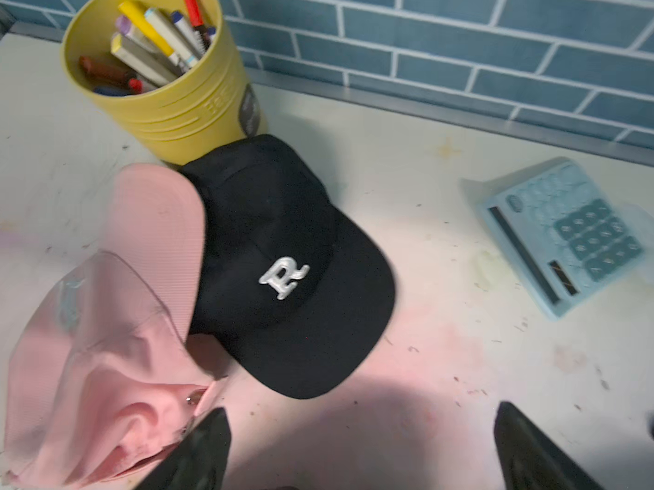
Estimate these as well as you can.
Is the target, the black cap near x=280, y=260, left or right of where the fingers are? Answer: left
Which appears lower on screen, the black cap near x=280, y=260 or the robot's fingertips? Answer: The robot's fingertips.
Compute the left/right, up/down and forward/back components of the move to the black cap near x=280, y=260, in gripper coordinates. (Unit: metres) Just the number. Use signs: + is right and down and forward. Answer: (-0.060, 0.038, 0.154)
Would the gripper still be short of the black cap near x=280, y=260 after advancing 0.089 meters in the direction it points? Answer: Yes.
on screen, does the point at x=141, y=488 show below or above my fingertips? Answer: Below.
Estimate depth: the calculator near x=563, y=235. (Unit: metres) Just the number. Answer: 0.312
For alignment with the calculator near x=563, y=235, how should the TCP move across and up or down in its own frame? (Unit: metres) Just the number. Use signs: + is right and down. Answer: (0.207, 0.048)
